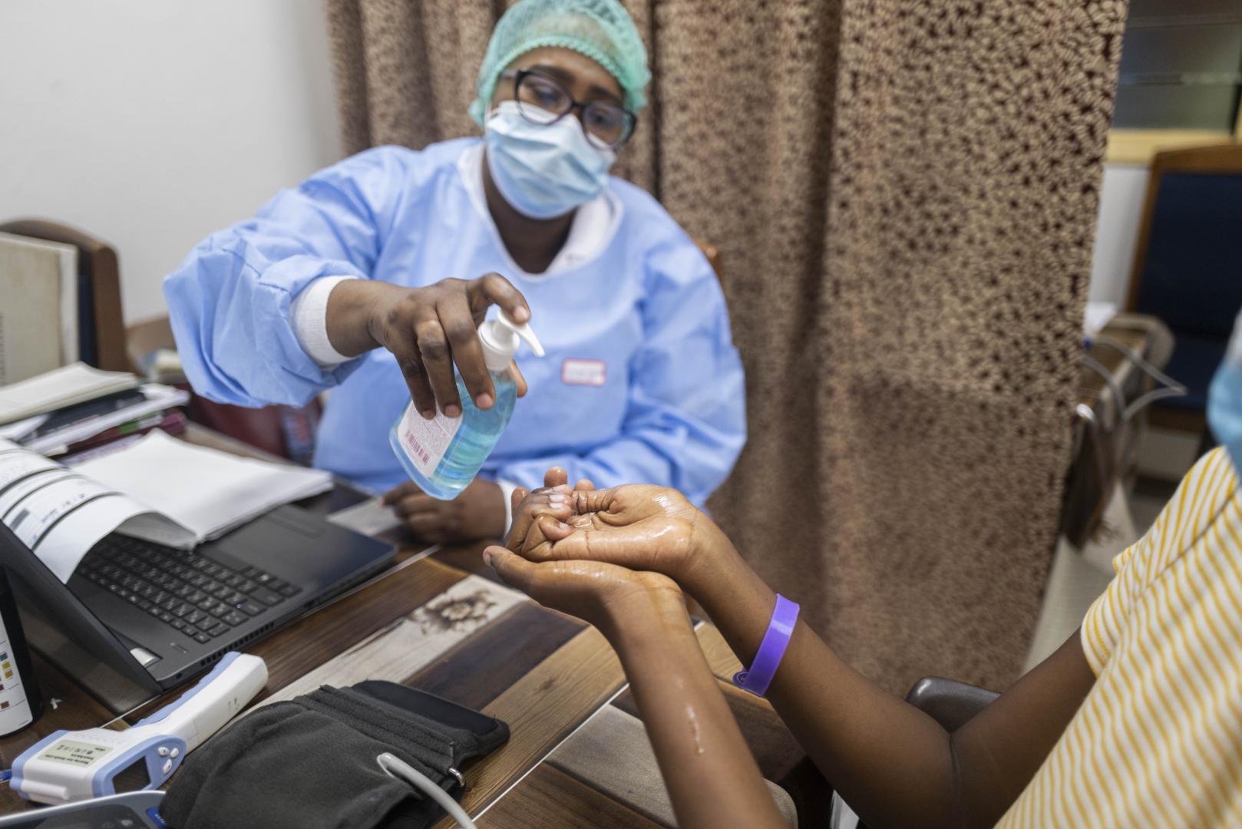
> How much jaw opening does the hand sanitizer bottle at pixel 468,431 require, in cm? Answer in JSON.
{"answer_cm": 6.5}
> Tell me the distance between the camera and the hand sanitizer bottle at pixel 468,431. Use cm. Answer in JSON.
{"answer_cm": 64.1}
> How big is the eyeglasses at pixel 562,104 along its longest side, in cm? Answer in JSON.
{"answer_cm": 13.9}
